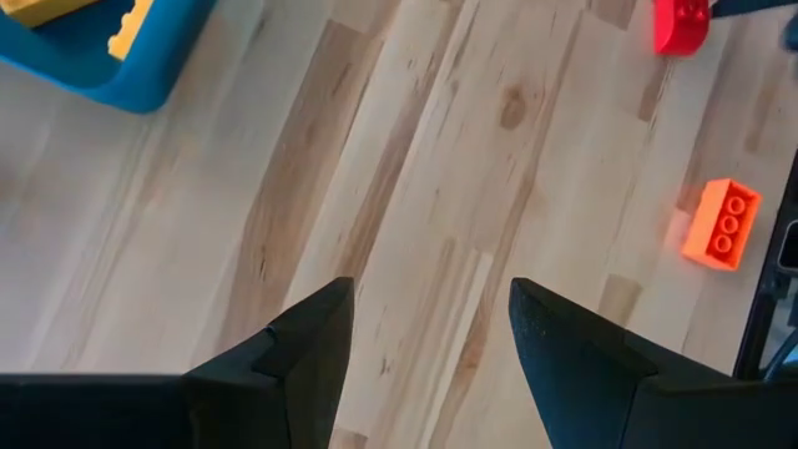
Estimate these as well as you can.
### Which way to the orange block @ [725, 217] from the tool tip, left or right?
right

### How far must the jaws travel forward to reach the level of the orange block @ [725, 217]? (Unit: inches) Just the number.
7.7

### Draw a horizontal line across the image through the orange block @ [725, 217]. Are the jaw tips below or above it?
below

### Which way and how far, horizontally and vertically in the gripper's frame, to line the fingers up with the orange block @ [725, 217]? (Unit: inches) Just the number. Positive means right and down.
9.3, 1.6

